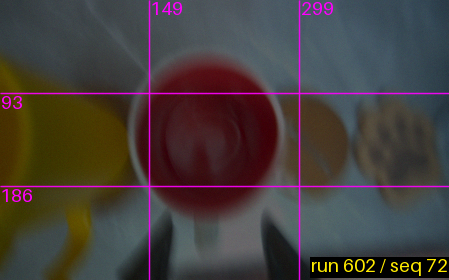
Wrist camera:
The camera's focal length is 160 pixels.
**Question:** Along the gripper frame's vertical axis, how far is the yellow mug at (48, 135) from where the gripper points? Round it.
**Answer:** 6 centimetres up in the wrist view.

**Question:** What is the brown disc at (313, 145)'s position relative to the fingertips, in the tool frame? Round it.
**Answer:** 11 centimetres right, 0 centimetres up and 9 centimetres forward to get there.

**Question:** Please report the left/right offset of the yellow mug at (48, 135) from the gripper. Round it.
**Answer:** Approximately 7 centimetres left.

